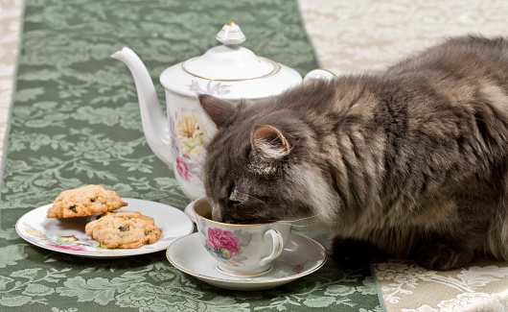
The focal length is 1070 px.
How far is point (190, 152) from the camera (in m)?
1.135
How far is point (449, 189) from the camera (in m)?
1.018
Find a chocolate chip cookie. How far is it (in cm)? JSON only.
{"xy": [84, 202], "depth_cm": 107.7}
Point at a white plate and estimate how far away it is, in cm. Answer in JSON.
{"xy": [91, 248], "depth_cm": 104.8}
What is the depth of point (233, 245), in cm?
98.6
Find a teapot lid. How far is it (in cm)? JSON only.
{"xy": [230, 60], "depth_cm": 113.6}
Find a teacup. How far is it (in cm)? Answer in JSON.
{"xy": [241, 242], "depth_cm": 98.4}
